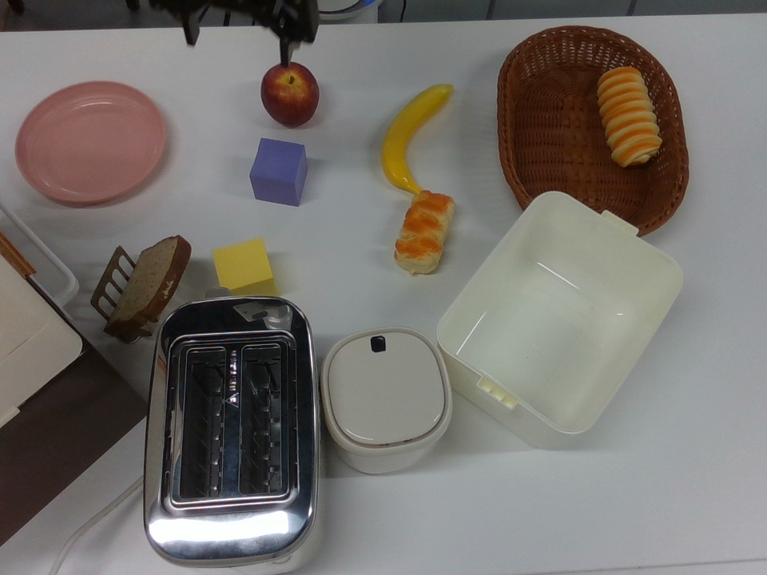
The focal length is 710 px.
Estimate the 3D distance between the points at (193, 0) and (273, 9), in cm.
6.9
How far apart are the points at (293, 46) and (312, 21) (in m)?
0.031
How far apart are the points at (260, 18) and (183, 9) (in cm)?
7.5
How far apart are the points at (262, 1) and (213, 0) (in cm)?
4.6
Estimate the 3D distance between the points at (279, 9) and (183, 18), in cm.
9.1
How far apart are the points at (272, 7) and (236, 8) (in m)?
0.032
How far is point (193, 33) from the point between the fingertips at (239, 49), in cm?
4.5
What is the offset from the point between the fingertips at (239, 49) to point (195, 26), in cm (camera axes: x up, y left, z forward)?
1.7, 3.9, -1.4
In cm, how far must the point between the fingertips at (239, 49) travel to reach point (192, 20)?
5.0
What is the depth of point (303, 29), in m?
0.634
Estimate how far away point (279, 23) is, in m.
0.637
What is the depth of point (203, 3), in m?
0.623
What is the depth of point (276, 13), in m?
0.635
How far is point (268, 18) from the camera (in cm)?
62.6
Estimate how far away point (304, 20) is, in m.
0.624
